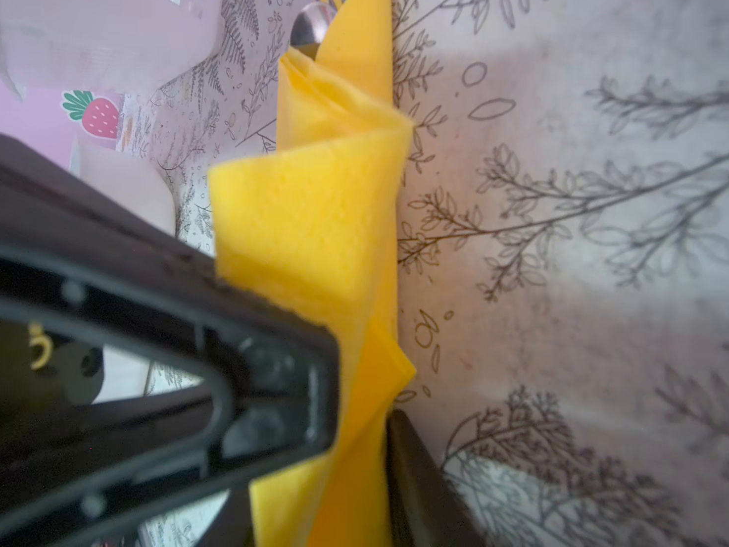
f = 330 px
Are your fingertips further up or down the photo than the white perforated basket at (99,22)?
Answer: down
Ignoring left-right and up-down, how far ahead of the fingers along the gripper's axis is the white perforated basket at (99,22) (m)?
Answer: 0.144 metres
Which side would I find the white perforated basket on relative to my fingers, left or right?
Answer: left
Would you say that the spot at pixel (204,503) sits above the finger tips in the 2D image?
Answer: no
